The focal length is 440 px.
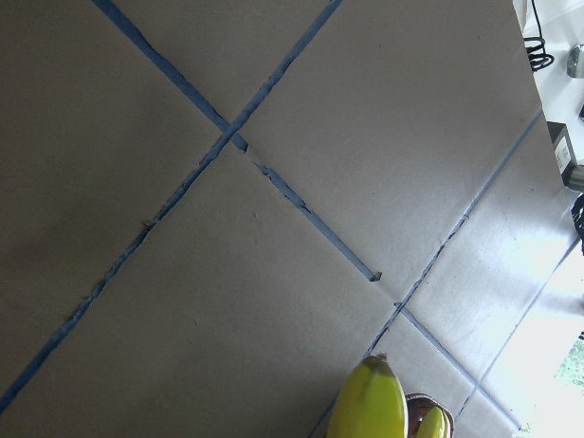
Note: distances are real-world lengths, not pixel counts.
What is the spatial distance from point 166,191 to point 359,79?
0.785 feet

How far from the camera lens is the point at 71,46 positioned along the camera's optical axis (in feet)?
1.028

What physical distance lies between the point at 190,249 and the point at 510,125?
532mm

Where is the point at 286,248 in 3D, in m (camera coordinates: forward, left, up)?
(0.490, 0.006, -0.033)

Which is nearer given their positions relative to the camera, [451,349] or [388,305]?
[388,305]

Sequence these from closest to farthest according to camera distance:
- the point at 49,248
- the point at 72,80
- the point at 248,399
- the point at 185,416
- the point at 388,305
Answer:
the point at 72,80 < the point at 49,248 < the point at 185,416 < the point at 248,399 < the point at 388,305

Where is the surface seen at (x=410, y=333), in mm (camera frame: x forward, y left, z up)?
(692, -185, -180)

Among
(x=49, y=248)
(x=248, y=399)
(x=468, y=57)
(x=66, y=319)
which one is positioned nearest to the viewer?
(x=49, y=248)

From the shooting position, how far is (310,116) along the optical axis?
0.453 meters

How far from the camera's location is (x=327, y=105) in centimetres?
46.2

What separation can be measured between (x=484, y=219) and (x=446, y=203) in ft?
0.402

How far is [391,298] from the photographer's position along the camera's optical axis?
2.080 feet

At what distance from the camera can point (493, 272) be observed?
0.794m

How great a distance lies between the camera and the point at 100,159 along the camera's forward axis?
1.139 feet

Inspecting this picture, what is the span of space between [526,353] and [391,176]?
722 mm

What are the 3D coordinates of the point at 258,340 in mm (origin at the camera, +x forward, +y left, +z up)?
(507, 39, -141)

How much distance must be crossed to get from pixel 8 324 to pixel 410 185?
0.463 metres

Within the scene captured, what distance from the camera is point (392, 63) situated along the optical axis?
49.8cm

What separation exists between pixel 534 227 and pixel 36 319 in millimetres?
824

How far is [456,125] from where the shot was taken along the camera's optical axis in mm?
598

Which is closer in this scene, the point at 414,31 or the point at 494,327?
the point at 414,31

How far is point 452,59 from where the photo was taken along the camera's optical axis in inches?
21.78

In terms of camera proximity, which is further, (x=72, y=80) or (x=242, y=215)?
(x=242, y=215)
